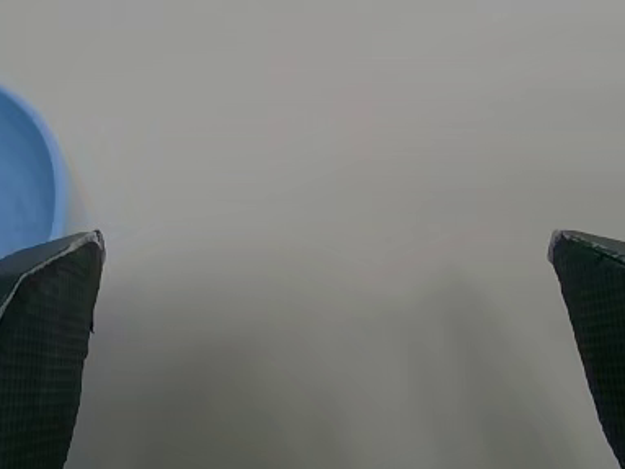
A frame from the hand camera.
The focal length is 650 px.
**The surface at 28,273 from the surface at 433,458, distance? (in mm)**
It comes to 74 mm.

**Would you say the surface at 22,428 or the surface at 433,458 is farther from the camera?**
The surface at 433,458 is the farther one.

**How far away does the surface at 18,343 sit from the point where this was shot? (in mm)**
Depth: 69 mm.

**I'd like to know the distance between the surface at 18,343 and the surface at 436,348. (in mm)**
It comes to 84 mm.

